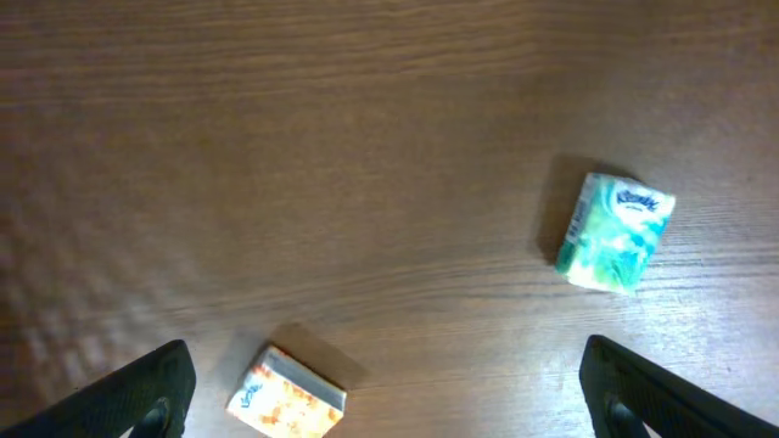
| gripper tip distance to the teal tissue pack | 22.2 cm |
